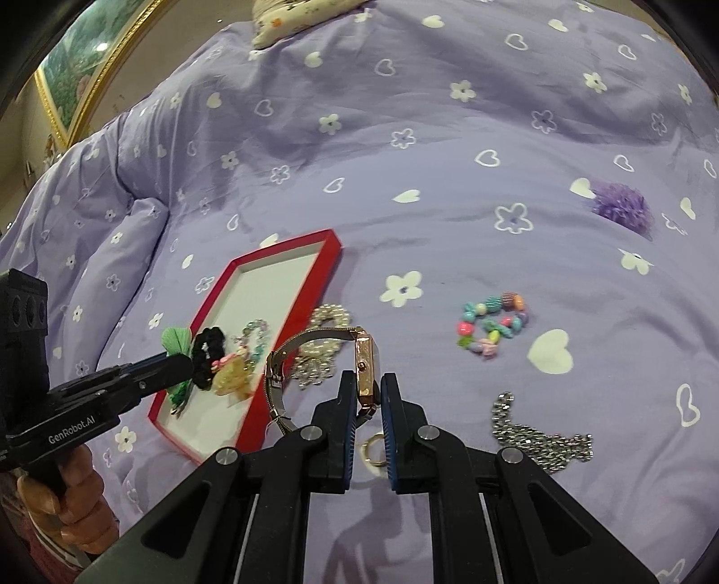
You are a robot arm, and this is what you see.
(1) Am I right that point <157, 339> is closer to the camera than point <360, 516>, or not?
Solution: no
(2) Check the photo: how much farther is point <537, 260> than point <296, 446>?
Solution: Looks like 14.5 cm.
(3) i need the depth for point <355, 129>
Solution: Its depth is about 41.7 cm.
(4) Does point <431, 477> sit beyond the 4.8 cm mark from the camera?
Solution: yes
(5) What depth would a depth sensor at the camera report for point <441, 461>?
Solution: I'd estimate 6.6 cm.
